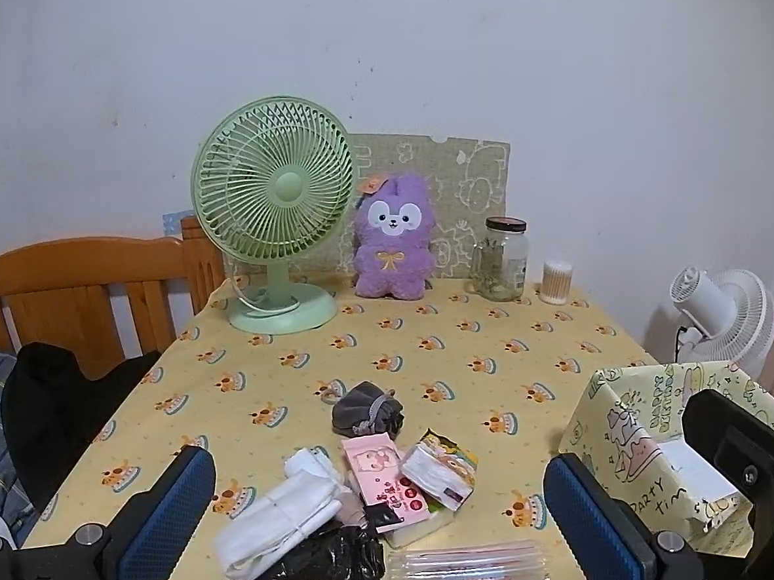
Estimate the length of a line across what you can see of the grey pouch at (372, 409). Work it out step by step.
Real span: about 6.4 cm
Opposite edges: (332, 408), (403, 410)
Apparent span = sqrt((403 - 332)^2 + (410 - 408)^2) = 71 px
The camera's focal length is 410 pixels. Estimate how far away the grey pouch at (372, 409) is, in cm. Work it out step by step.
Distance from the camera = focal length * real span / apparent span = 410 * 6.4 / 71 = 37.0 cm
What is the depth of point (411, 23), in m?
0.574
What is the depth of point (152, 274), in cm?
73.4
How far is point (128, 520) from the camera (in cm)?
6.9
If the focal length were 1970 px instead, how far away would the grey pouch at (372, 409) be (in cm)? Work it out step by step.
Distance from the camera = focal length * real span / apparent span = 1970 * 6.4 / 71 = 177.6 cm
